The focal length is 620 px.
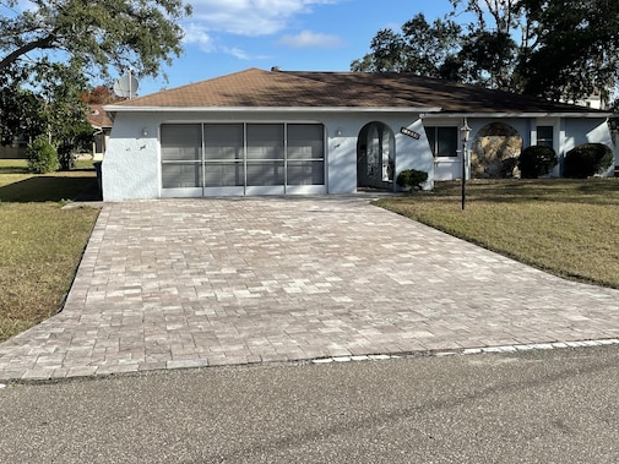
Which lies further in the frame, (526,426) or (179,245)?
(179,245)

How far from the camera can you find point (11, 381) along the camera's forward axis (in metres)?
4.60

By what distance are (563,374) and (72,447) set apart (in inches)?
137

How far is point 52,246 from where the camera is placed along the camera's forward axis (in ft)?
34.0

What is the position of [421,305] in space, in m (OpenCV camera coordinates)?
(1.27, 0.83, 7.03)

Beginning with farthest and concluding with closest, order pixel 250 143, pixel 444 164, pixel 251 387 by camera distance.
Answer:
pixel 444 164, pixel 250 143, pixel 251 387

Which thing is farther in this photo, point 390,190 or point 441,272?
point 390,190

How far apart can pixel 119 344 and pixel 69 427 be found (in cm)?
175

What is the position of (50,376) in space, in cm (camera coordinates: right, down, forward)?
(-192, 107, 471)

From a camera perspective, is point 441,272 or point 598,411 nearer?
point 598,411

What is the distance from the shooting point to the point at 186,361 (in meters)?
5.05

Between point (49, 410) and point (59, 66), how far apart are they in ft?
109

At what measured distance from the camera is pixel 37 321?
6.29 m

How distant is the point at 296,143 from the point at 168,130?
3.68 meters

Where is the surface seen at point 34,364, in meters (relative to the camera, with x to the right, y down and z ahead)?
(-2.16, 1.04, 4.97)

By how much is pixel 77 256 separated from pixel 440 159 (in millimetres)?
15368

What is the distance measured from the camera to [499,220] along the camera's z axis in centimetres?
1263

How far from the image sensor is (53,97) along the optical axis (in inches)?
1374

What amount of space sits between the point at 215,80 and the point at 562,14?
15.1 meters

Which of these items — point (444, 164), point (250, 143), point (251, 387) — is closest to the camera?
point (251, 387)

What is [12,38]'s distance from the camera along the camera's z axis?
102 ft

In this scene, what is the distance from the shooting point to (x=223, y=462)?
3353mm

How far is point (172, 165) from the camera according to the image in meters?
17.5
